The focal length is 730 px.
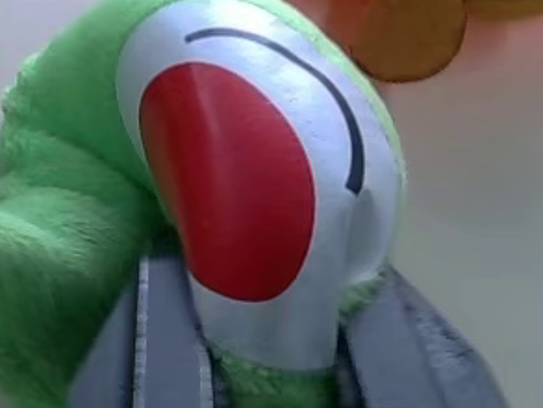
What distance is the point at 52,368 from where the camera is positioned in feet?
0.278

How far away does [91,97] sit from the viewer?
0.091 meters

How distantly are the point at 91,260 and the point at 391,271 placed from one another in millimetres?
35

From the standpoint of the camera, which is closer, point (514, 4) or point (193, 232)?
point (193, 232)

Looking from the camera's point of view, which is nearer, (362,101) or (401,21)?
(362,101)

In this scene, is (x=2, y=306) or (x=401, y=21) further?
(x=401, y=21)

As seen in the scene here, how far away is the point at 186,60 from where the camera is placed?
7.6cm

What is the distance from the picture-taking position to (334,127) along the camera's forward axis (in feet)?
0.236

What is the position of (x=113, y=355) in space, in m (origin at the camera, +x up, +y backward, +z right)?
(-0.014, -0.067, -0.015)

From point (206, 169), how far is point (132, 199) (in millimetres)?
28

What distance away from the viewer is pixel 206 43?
0.249ft

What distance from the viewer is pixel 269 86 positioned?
0.072 m

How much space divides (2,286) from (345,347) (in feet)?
0.132

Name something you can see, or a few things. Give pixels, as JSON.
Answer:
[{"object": "light-green plush creature", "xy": [141, 191]}]

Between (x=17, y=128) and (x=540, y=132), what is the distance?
0.334ft

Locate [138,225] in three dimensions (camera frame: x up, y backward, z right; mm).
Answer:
(-3, -92, -17)

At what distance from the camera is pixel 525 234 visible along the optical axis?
137mm

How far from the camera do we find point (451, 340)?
0.227 feet
